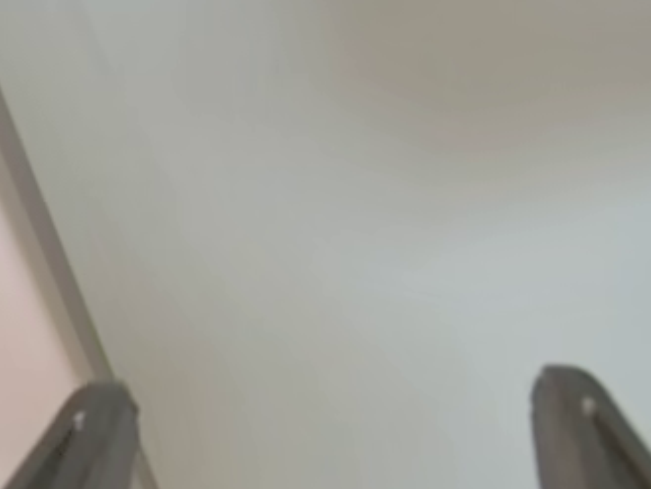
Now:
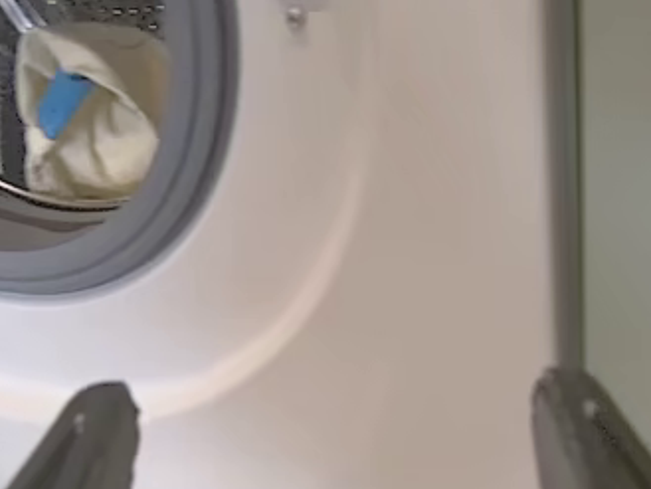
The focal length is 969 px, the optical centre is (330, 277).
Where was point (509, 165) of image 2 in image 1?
out of view
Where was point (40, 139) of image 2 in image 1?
out of view
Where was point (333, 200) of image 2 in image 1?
out of view
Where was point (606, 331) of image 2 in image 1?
[161, 429]
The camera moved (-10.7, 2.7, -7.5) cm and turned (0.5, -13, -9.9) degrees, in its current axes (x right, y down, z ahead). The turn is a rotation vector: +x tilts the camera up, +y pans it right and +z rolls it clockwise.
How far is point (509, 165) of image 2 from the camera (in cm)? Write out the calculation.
Match in image 1: out of view, so can't triangulate
Depth by eye ≈ 37.6 cm
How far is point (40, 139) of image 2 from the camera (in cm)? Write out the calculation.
Match in image 1: out of view, so can't triangulate
Depth by eye ≈ 58.3 cm
